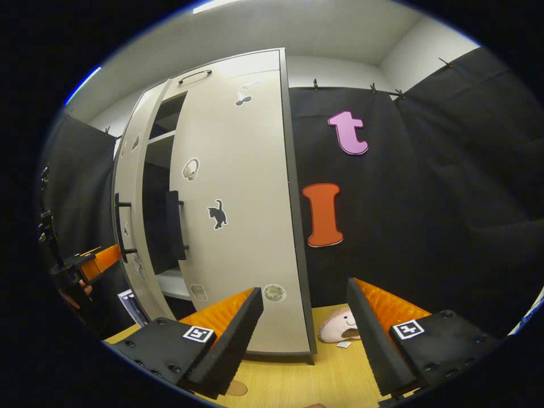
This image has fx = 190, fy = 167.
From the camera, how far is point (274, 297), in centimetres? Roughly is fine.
around 31 centimetres
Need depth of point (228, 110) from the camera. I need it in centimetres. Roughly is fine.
around 34 centimetres
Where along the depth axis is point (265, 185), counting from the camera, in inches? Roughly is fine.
around 12 inches
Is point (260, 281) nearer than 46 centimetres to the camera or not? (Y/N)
Y
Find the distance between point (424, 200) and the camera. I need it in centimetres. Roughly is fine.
around 61 centimetres
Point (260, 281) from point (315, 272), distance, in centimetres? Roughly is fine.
around 52 centimetres
